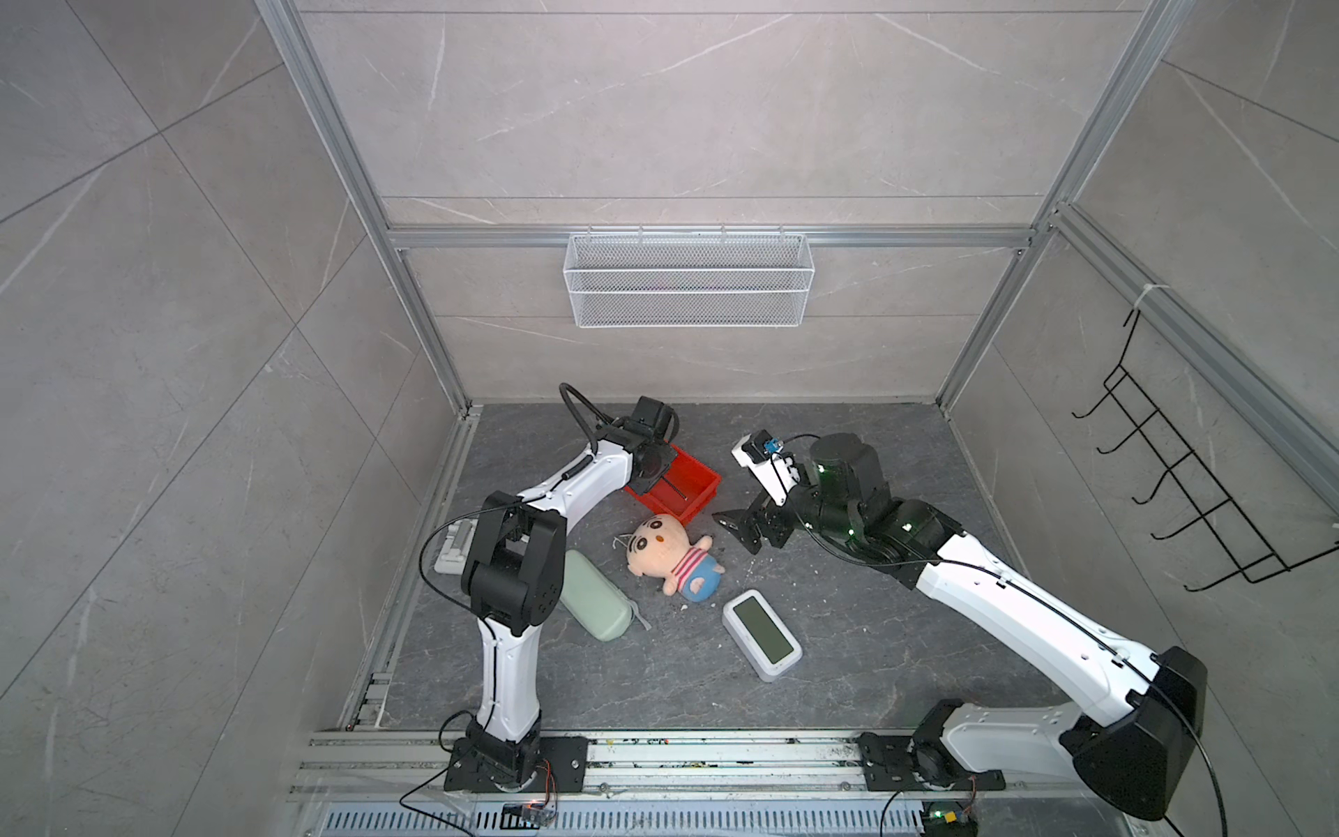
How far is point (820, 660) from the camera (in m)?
0.85
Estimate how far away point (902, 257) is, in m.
0.99
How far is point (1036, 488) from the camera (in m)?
0.99
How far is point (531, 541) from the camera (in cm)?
52.7
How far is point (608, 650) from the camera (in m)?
0.86
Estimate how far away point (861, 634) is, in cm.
88.0
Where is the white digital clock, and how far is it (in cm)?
(772, 649), 81.7 cm
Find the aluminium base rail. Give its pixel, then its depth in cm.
(351, 783), 74.0 cm
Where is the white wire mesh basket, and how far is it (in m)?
(749, 286), 0.904 m
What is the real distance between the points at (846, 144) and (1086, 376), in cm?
56.0
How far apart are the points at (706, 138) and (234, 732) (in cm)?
106.5
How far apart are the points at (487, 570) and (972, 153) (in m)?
0.98
